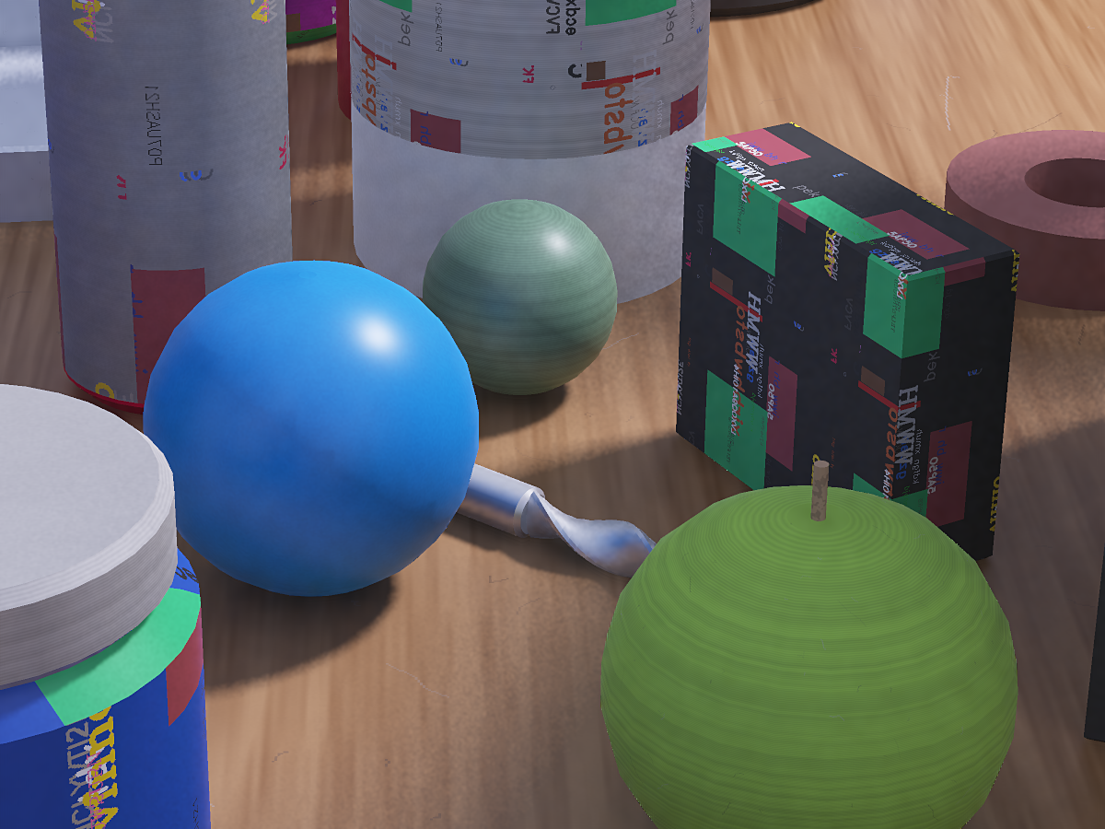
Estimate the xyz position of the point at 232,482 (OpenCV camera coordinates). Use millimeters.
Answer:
(-61, 13, 579)

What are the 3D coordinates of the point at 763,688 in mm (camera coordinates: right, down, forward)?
(34, 44, 492)

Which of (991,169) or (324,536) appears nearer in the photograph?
(324,536)

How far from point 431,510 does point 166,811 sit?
0.175m

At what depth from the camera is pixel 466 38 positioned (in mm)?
707

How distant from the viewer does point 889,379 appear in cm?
60.2

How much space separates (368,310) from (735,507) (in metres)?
0.102

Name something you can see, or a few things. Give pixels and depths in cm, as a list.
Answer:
- box (843, 330): 61.2 cm

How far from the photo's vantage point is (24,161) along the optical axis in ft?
2.540

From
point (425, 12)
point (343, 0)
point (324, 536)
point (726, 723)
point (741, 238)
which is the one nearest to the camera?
point (726, 723)

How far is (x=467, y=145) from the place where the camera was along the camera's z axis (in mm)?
719

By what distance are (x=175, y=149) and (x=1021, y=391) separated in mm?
202

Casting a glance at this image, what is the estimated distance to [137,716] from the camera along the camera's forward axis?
412mm

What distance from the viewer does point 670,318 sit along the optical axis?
0.735 meters

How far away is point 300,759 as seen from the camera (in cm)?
56.3

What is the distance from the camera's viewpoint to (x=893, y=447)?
606mm

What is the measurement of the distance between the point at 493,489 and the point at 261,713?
8.3 cm

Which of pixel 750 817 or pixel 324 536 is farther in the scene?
pixel 324 536
